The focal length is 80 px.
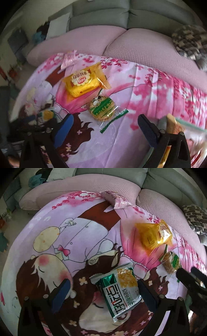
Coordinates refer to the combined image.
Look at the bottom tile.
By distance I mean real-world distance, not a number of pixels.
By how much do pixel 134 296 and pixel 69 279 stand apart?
0.321 feet

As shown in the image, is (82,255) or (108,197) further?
(108,197)

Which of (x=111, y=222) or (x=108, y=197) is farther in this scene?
(x=108, y=197)

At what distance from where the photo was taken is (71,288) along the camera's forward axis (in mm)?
111

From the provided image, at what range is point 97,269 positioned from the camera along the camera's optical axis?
12.4cm

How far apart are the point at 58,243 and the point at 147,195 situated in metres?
0.52

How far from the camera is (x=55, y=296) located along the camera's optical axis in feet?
0.21

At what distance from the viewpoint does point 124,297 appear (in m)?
0.09

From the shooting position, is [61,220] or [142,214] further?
[142,214]

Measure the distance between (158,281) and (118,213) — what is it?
17.8 cm

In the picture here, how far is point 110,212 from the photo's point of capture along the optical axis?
0.17 metres

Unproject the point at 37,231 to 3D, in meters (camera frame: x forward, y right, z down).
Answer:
(0.135, -0.157, -0.061)

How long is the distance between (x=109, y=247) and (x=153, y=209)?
1.009 ft

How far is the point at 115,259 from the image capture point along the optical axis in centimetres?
13.0

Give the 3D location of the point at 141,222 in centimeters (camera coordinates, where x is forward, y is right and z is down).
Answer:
(17.6, 9.9, -8.9)

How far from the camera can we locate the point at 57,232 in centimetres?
13.5

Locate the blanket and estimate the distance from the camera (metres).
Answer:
(90, 206), 0.176 metres

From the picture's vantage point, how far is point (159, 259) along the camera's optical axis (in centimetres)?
14.2
